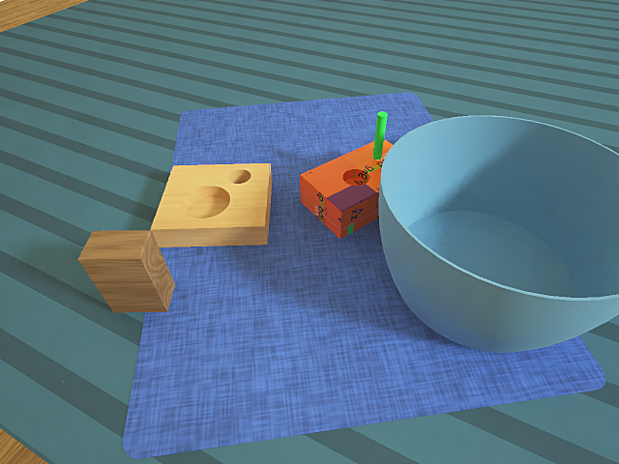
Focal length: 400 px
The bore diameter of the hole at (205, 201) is 4.2 cm.
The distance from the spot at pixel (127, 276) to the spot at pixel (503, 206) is 29.3 cm.
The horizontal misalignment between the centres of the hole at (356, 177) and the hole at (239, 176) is 10.5 cm.
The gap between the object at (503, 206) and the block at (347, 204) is 1.7 cm.
